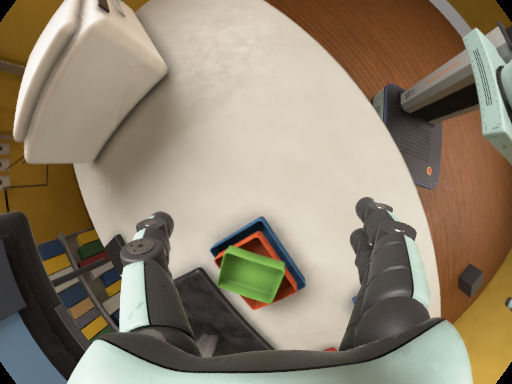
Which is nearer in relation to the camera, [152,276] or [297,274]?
[152,276]

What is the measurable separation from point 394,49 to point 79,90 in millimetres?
1907

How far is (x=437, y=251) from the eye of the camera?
3.197 feet

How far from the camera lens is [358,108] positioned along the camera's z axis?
1.184ft

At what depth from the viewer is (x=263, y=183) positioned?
414 mm

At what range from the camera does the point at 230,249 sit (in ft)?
1.125

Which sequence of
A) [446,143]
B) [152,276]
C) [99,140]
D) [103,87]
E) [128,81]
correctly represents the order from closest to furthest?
1. [152,276]
2. [103,87]
3. [128,81]
4. [99,140]
5. [446,143]

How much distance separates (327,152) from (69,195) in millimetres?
2326

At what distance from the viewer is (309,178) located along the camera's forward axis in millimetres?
397

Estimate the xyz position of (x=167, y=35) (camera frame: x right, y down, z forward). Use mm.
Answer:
(-299, -529, 415)

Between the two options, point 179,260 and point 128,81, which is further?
point 179,260

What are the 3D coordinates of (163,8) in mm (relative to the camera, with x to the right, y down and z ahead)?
(-369, -731, 406)

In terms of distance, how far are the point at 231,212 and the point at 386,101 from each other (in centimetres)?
99.1

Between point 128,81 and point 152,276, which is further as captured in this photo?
point 128,81

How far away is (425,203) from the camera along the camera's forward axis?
0.977 m

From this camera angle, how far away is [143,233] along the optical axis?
0.105 m

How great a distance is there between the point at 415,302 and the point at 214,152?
437 millimetres

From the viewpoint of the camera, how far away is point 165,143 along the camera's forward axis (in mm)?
444

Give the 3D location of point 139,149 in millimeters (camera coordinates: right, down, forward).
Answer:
(-343, -125, 461)

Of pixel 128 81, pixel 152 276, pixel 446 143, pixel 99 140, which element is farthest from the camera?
pixel 446 143

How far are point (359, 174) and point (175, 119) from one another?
47.9 cm

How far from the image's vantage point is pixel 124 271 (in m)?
0.069

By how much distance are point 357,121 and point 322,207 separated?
220mm
